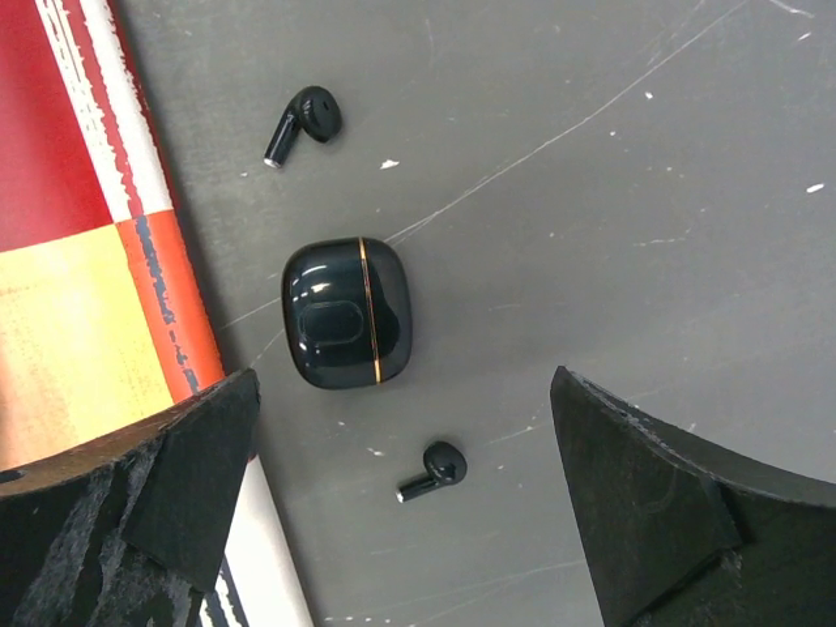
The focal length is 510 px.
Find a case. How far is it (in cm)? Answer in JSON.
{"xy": [346, 315], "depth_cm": 17.5}
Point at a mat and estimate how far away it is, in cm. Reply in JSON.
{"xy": [79, 328], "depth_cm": 17.6}
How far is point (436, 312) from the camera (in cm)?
20.2
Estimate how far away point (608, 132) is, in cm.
20.0
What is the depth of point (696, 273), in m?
0.218
